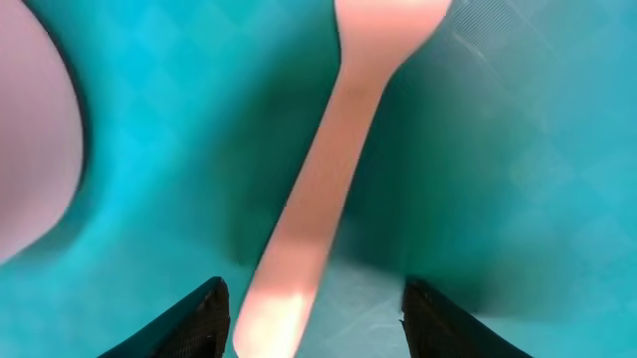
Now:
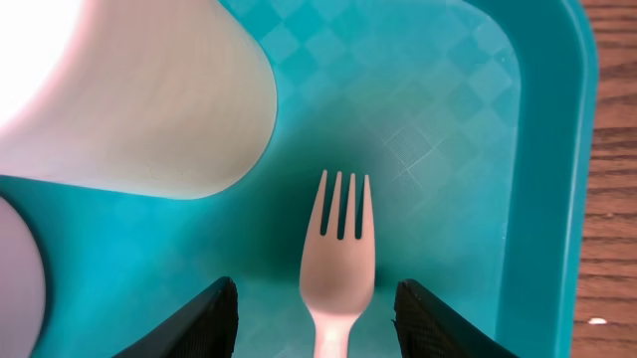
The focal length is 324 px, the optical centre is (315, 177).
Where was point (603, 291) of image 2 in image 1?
out of view
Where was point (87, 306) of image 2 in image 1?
[130, 115]
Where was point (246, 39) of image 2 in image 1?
out of view
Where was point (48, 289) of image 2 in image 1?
[84, 100]
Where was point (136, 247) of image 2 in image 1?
[173, 25]
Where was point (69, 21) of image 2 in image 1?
out of view
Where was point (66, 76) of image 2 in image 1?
out of view
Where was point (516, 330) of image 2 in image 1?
out of view
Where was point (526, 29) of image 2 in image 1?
out of view
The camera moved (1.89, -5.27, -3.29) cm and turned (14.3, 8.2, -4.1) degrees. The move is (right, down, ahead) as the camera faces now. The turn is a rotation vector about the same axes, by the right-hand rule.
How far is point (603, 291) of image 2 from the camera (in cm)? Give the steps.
In image 1: out of view, so can't triangulate
Estimated depth ≈ 11.7 cm
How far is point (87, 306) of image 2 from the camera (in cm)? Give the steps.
In image 1: (130, 115)
Lens distortion: small
Without the rotation = (130, 115) rotated by (-14.3, -8.2, 4.1) degrees = (70, 179)
Parallax in y = 179 − 306 = -127 px
Pixels from centre = 179 − 177 = 2 px
Depth = (focal length × move down − pixels from centre × move ahead) / parallax = (324 × (-5.27) − 2 × (-3.29)) / (-127) = (-1707.48 − (-6.58)) / (-127) = -1700.9 / (-127) = 13.4 cm
